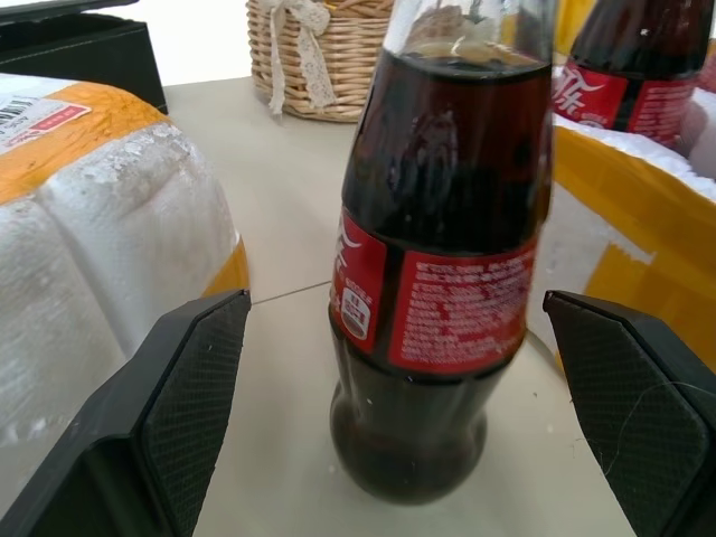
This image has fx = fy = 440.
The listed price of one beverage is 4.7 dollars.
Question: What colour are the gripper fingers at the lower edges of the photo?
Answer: Black.

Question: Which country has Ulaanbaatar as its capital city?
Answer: Mongolia.

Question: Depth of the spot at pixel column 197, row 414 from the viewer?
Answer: Looks like 7.2cm.

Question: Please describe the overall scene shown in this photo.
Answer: A bottle of dark liquid with a red label stands on a pale surface between two black gripper fingers. White packages with yellow-orange tape lie on either side, and a second similar bottle is partly visible at the upper right. A wicker basket and a black box-like object appear in the background.

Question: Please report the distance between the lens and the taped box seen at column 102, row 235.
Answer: I'd estimate 13.3cm.

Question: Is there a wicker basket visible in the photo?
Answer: Yes, there is.

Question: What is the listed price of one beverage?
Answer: The listed price of one beverage is 4.7 dollars.

